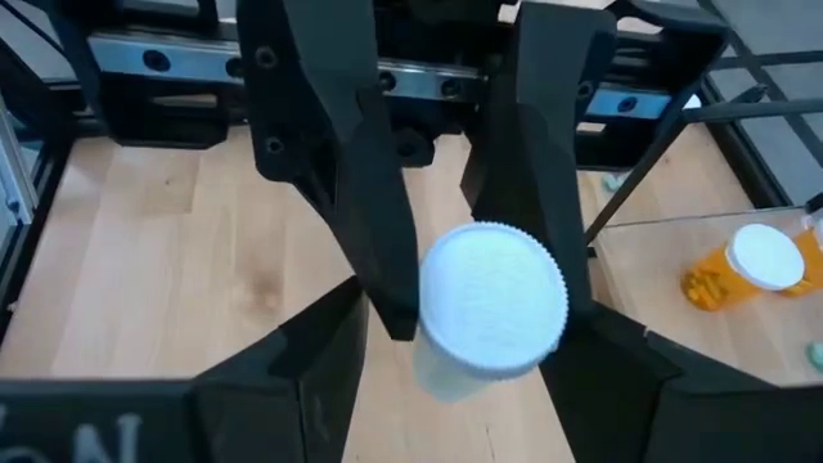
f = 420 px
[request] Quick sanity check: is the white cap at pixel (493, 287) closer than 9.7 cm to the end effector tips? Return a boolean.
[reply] True
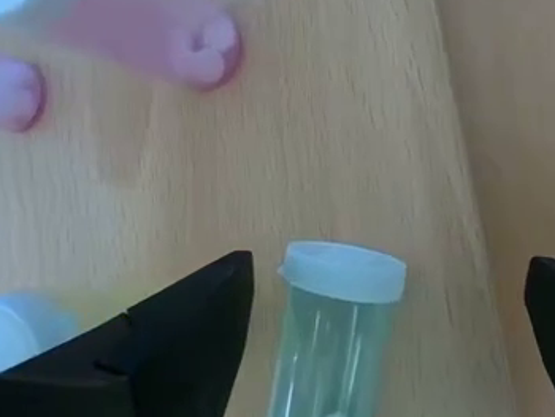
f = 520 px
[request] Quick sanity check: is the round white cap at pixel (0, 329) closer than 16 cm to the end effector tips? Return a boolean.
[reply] True
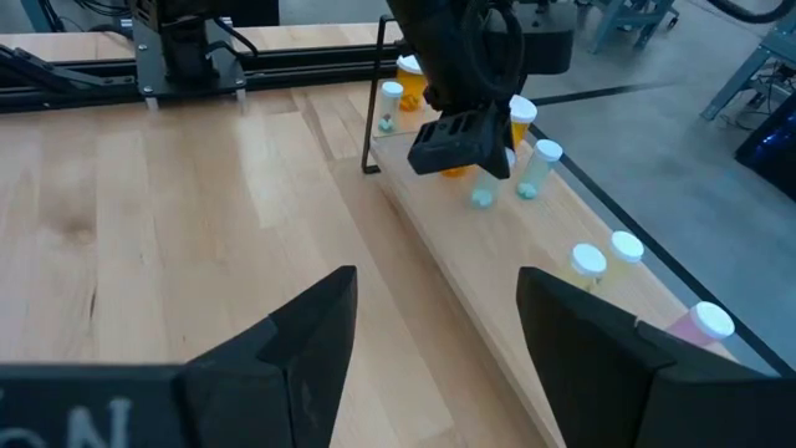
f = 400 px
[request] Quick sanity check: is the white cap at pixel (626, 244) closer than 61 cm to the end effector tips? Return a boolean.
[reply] True
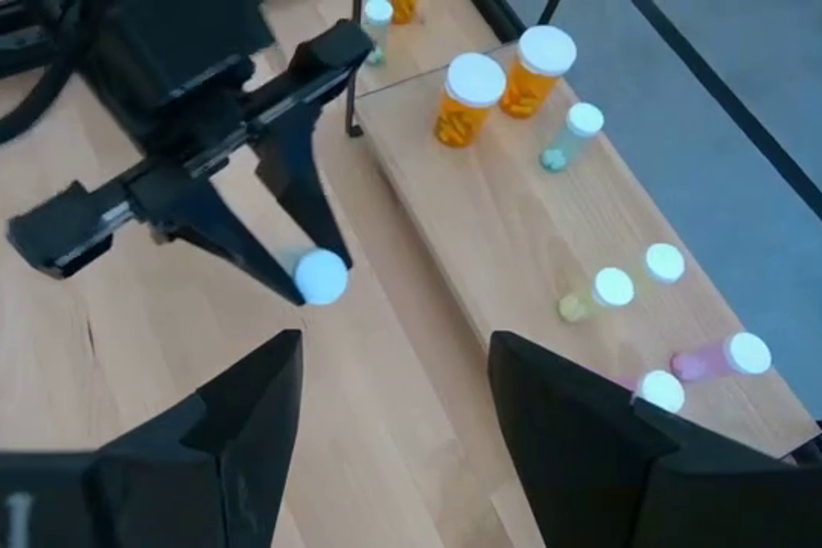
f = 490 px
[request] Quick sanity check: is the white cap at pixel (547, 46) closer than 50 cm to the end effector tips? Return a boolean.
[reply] True
